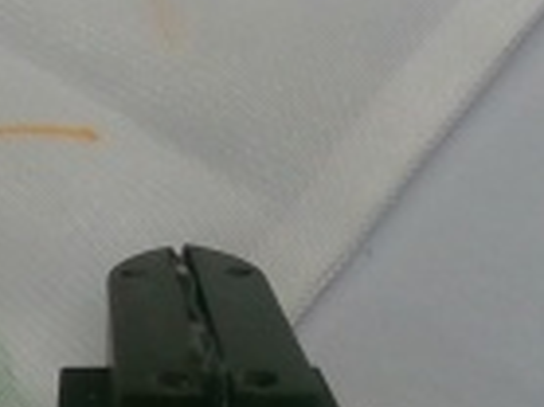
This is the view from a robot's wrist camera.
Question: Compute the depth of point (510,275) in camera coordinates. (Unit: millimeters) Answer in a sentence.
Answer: I'd estimate 117 millimetres.

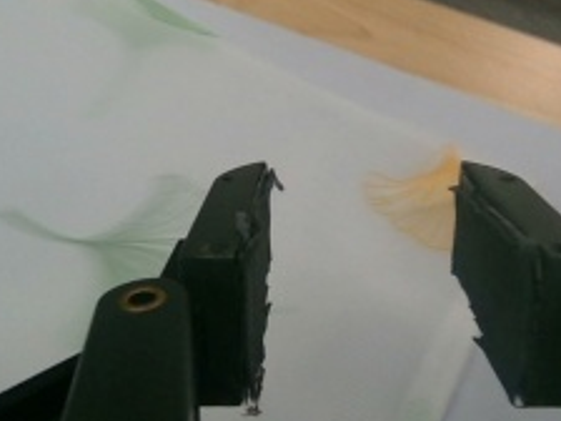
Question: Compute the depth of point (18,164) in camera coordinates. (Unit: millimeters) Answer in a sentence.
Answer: I'd estimate 207 millimetres.

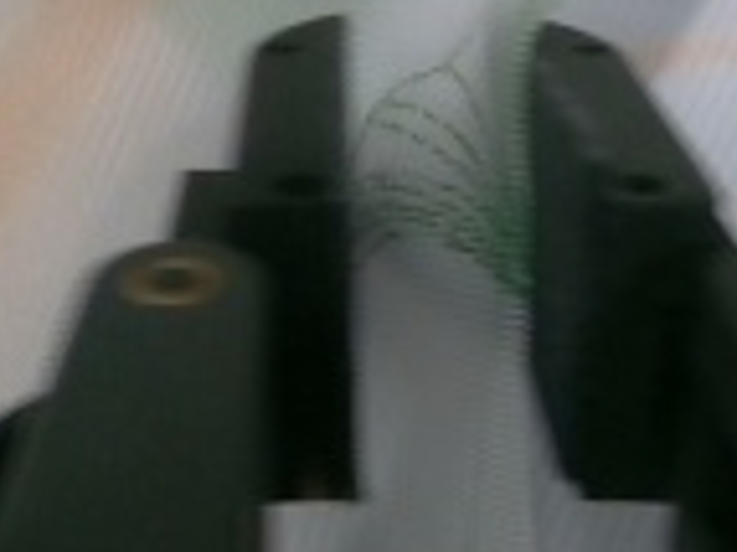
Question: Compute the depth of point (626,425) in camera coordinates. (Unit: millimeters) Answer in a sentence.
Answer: I'd estimate 82 millimetres.

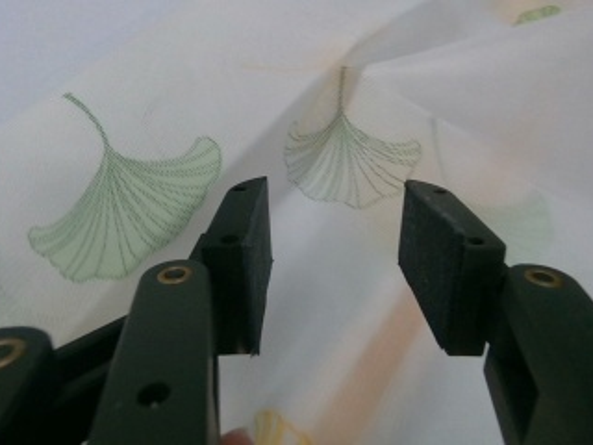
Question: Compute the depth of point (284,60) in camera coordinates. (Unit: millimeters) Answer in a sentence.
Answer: I'd estimate 191 millimetres.

